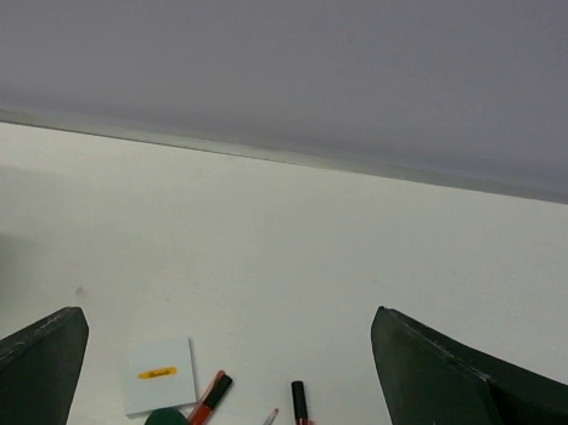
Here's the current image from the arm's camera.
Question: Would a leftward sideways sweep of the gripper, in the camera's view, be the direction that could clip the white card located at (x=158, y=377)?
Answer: yes

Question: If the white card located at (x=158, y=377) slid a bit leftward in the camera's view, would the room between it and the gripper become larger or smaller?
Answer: larger

